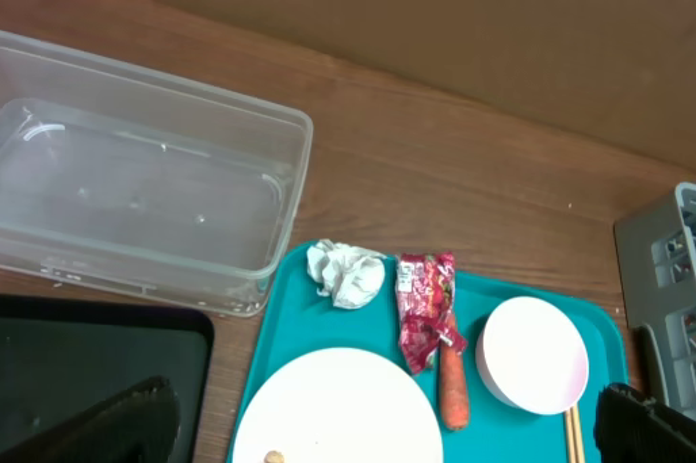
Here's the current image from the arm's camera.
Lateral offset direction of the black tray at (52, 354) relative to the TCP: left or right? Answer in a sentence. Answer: Aligning the TCP with the black tray at (52, 354) requires a shift to the left.
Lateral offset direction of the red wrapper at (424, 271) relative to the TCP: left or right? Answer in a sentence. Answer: Aligning the TCP with the red wrapper at (424, 271) requires a shift to the right.
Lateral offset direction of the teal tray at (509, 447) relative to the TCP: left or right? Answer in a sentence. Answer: Aligning the TCP with the teal tray at (509, 447) requires a shift to the right.
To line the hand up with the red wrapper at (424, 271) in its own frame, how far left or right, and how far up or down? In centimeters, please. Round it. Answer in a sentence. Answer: To center the red wrapper at (424, 271) on the tool axis, the gripper moves 4 cm to the right and 16 cm down.
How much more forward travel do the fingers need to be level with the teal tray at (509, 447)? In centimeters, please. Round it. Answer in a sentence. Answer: Moving straight along its axis, the tool tip reaches the level of the teal tray at (509, 447) after 24 cm.
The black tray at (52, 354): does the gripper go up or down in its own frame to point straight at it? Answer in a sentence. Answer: In the tool frame, the vertical direction toward the black tray at (52, 354) is down.
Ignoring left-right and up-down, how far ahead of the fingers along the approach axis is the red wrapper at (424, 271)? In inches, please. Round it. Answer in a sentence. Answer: Only counting the approach direction, the red wrapper at (424, 271) is forward of the fingertip plane by 14 in.
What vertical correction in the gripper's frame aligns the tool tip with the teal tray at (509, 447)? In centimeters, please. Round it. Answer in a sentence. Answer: The TCP, moving up or down in the gripper frame to center on the teal tray at (509, 447), needs to go 31 cm down.
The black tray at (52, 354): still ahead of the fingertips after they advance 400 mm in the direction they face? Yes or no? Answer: no
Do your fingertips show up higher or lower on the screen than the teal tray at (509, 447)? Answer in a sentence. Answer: In the image, the fingertips appear higher than the teal tray at (509, 447).
